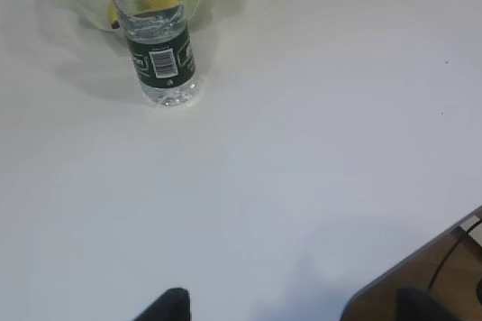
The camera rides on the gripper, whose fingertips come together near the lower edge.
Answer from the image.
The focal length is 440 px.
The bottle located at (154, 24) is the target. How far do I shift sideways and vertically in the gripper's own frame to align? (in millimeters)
119 millimeters to the left / 77 millimeters up
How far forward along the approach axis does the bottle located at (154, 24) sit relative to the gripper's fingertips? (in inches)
12.5 inches
